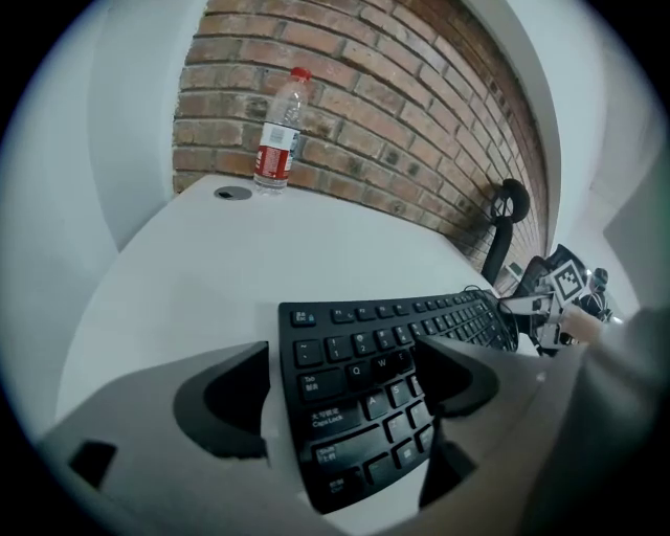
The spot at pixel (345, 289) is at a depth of 6.7 inches.
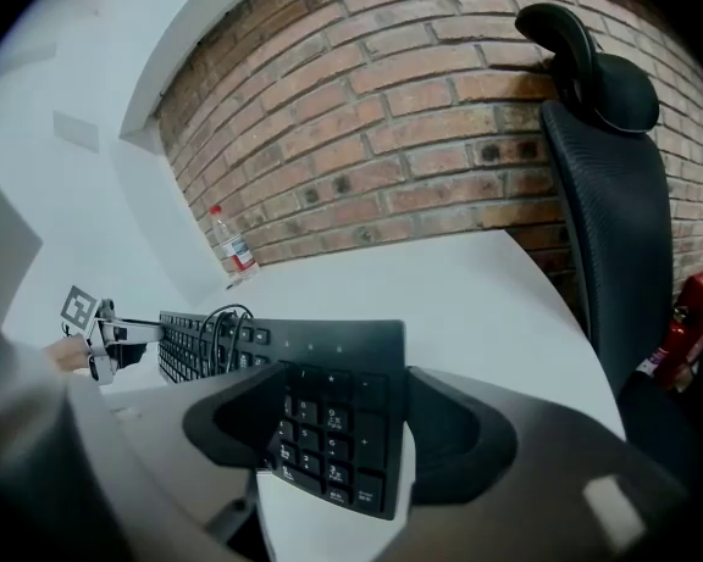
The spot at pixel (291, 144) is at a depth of 12.9 inches.
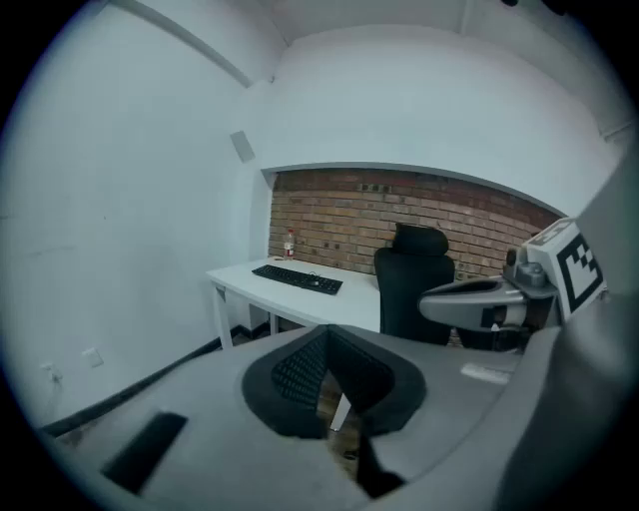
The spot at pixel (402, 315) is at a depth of 26.0 inches.
